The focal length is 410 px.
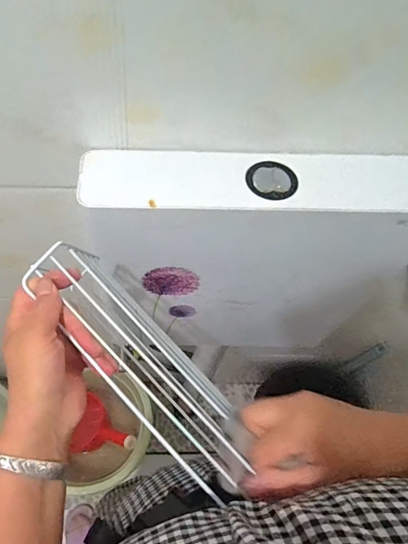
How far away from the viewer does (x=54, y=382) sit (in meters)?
0.271

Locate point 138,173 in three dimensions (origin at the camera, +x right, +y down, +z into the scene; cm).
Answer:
(-7.5, -10.3, 45.3)

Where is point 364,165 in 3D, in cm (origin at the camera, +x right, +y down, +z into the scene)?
(16.9, -11.1, 49.1)

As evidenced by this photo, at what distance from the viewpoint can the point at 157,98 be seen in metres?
0.419

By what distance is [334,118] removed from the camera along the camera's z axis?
1.555 ft

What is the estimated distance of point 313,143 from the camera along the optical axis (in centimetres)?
48.9

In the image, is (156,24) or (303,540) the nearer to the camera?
(303,540)

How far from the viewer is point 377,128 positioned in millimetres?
477

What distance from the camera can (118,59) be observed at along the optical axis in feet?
1.243

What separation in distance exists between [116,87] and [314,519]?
0.387m

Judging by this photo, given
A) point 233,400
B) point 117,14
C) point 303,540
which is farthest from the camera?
point 233,400

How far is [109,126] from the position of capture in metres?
0.435

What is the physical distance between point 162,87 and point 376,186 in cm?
25.4

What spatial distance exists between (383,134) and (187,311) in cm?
32.4

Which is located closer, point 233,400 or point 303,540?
point 303,540

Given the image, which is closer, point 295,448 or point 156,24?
point 295,448

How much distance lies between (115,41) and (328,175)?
0.258m

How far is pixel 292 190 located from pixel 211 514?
0.334 meters

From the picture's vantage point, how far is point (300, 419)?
30.2 cm

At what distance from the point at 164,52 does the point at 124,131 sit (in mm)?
87

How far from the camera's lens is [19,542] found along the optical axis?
0.765 ft

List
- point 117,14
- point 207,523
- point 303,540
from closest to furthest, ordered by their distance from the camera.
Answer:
point 303,540 → point 207,523 → point 117,14

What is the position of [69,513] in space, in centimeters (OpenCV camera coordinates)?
(-37.0, 66.3, 100.3)
